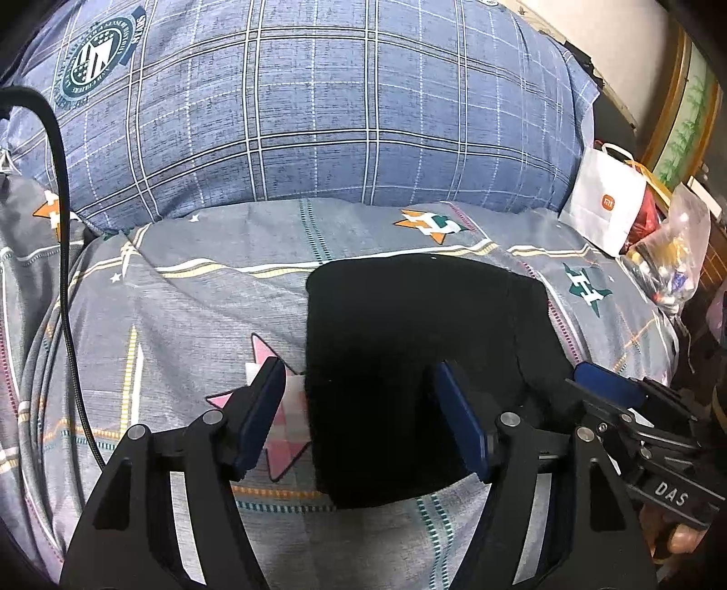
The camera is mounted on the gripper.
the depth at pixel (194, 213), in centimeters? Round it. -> 31 cm
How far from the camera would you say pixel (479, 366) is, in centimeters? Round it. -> 16 cm
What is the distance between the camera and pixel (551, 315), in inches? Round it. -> 11 in
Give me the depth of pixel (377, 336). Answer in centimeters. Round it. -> 16 cm
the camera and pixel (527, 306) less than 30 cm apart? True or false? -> true
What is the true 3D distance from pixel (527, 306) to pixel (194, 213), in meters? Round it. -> 0.39 m
